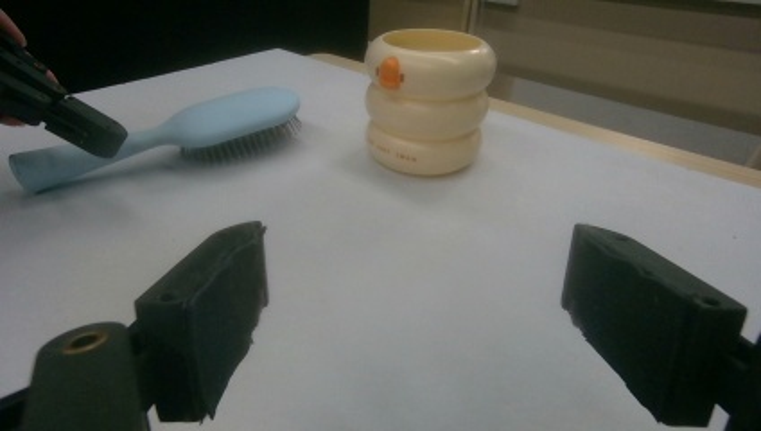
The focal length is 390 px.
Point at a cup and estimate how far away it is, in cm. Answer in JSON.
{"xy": [431, 67], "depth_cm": 27.3}
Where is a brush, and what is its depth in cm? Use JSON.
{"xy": [223, 130], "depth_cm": 32.1}
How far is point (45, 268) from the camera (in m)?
0.234
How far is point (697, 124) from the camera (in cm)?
143.2
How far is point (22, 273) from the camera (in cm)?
23.0
